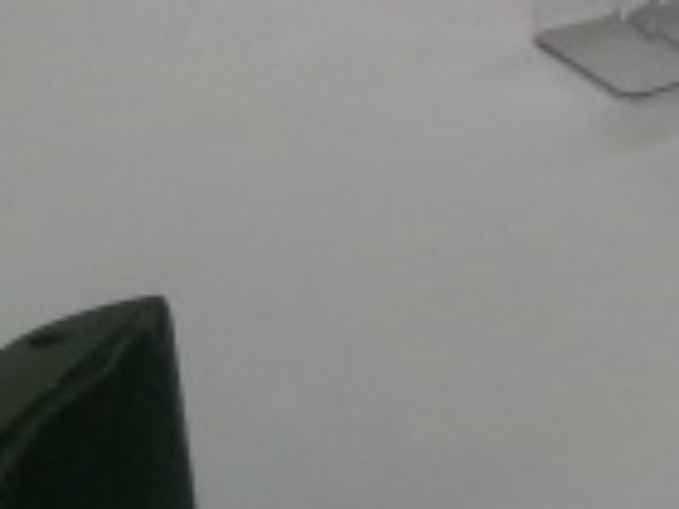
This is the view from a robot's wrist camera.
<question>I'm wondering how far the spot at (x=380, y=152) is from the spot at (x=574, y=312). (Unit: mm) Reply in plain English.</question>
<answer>Between the spot at (x=574, y=312) and the spot at (x=380, y=152), the distance is 90mm.</answer>
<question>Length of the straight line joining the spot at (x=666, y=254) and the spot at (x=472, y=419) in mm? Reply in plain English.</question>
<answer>The vector from the spot at (x=666, y=254) to the spot at (x=472, y=419) has a length of 79mm.</answer>
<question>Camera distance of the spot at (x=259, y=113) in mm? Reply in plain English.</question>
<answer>The range from the camera to the spot at (x=259, y=113) is 337mm.</answer>
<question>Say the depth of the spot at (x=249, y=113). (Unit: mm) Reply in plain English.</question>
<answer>From the lens, the spot at (x=249, y=113) is about 337mm away.</answer>
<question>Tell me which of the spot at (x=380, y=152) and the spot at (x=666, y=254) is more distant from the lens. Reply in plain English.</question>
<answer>As for the spot at (x=380, y=152) and the spot at (x=666, y=254), the farther away is the spot at (x=380, y=152).</answer>
